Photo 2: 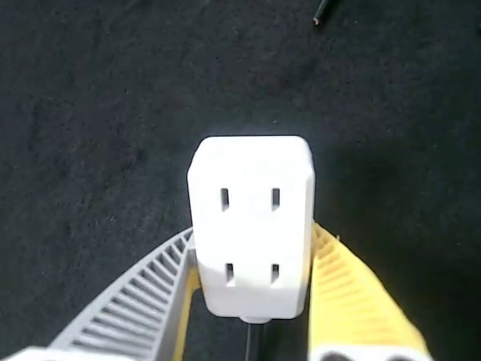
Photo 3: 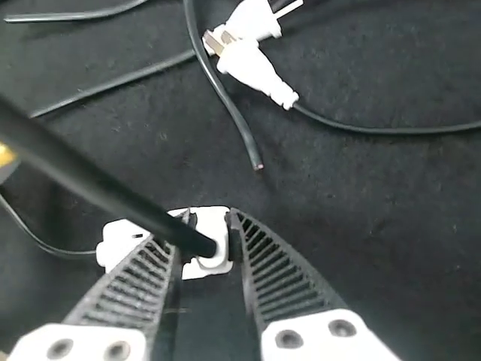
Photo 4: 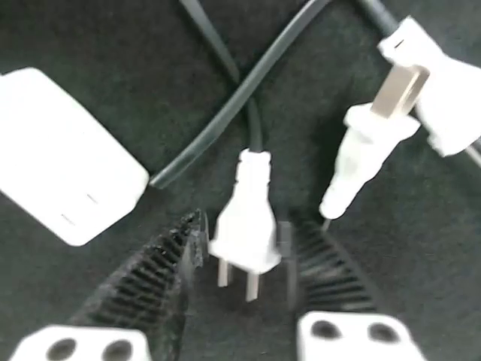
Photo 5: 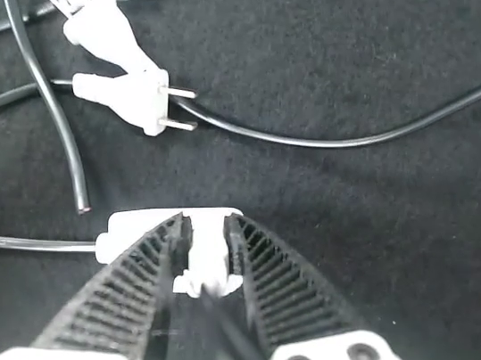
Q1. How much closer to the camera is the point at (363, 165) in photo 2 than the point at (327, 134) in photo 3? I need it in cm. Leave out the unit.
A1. 3.1

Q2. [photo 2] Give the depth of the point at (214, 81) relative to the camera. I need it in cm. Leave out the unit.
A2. 13.7

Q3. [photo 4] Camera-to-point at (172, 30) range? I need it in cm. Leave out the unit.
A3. 9.8

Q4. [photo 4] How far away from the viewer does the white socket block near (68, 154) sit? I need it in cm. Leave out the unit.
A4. 9.6

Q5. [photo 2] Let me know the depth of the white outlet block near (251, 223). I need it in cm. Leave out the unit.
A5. 9.8

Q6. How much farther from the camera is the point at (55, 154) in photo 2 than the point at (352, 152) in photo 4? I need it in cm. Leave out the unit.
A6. 4.9

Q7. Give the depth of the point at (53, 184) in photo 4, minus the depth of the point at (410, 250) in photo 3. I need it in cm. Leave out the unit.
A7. -4.0

